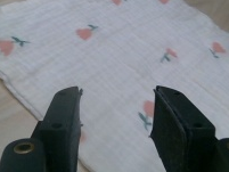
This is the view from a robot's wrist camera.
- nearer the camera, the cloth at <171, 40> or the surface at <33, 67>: The surface at <33, 67>.
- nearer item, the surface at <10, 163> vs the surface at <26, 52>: The surface at <10, 163>.
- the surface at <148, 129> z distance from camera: 20.4 cm.
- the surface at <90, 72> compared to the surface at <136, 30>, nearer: The surface at <90, 72>.
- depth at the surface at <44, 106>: 18.4 cm.
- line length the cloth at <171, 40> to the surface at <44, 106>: 17.2 cm.
